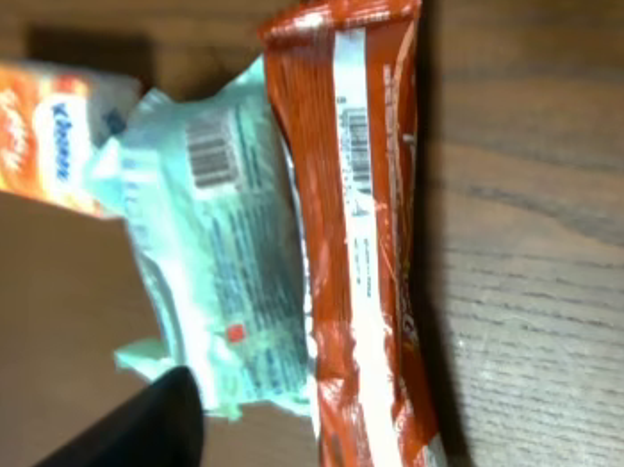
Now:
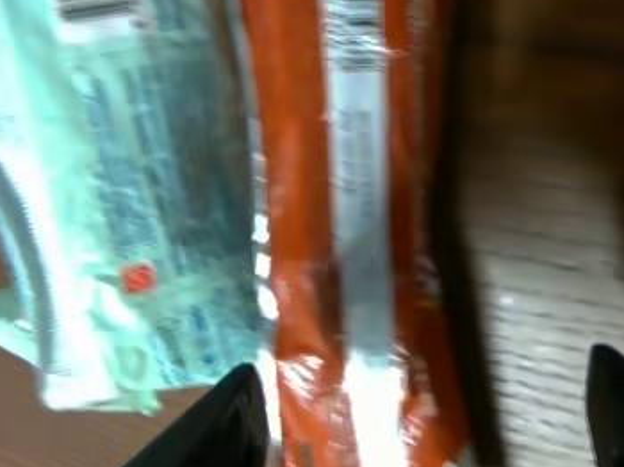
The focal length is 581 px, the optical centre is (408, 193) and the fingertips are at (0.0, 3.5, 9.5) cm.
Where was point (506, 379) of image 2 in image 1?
[463, 394]
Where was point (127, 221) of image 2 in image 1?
[230, 299]
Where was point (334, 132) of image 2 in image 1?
[349, 250]
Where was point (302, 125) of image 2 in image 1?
[330, 244]
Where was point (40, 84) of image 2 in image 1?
[184, 224]
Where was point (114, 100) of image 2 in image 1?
[224, 231]
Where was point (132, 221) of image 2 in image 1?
[233, 299]
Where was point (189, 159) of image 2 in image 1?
[264, 261]
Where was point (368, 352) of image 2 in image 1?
[372, 375]
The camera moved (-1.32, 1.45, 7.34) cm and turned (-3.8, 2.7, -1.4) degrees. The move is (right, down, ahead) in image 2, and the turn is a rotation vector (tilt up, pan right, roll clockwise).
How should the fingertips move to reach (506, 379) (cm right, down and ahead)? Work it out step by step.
Match in image 1: (463, 394)
Lens distortion: small
Corrected for the turn = (463, 394) rotated by (3.8, -2.7, 1.4) degrees = (430, 352)
Shift in x = 430 - 506 = -76 px
Pixels from centre = 430 - 408 = 22 px
Depth = (focal length * move right - pixels from centre * move ahead) / shift = (581 * (-1.32) - 22 * 7.34) / (-76) = (-766.92 - 161.48) / (-76) = -928.4 / (-76) = 12.2 cm
Right of the camera = (x - centre x) * depth / focal length = (506 - 408) * 12.2 / 581 = 2.1 cm
Down from the camera = (y - centre y) * depth / focal length = (379 - 193) * 12.2 / 581 = 3.9 cm
From the fingertips = (right, down, depth) - fingertips = (2.1, 3.9, 12.2) - (0.0, 3.5, 9.5) = (2.1, 0.4, 2.7) cm
Is that point where the fingertips would close? no
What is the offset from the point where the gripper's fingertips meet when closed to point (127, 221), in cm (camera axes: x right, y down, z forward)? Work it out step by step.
Match in image 1: (230, 299)
Lens distortion: small
Corrected for the turn = (230, 299) rotated by (3.8, -2.7, 1.4) degrees = (199, 256)
Shift in x = 199 - 127 = 72 px
Pixels from centre = 199 - 408 = -209 px
Depth = (focal length * move right - pixels from centre * move ahead) / shift = (581 * (-1.32) - (-209) * 7.34) / 72 = (-766.92 - (-1534.06)) / 72 = 767.14 / 72 = 10.7 cm
Right of the camera = (x - centre x) * depth / focal length = (127 - 408) * 10.7 / 581 = -5.2 cm
Down from the camera = (y - centre y) * depth / focal length = (221 - 193) * 10.7 / 581 = 0.5 cm
From the fingertips = (right, down, depth) - fingertips = (-5.2, 0.5, 10.7) - (0.0, 3.5, 9.5) = (-5.2, -3.0, 1.2) cm
Is that point where the fingertips would close? no
